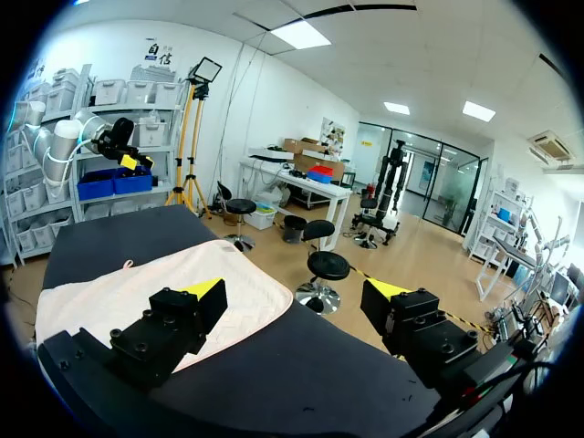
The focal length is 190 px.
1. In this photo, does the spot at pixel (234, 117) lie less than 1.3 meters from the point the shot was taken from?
No.
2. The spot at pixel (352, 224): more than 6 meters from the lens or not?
No.
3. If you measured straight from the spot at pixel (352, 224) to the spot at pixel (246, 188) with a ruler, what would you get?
About 1.79 meters.
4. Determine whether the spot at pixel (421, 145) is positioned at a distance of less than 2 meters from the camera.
No.
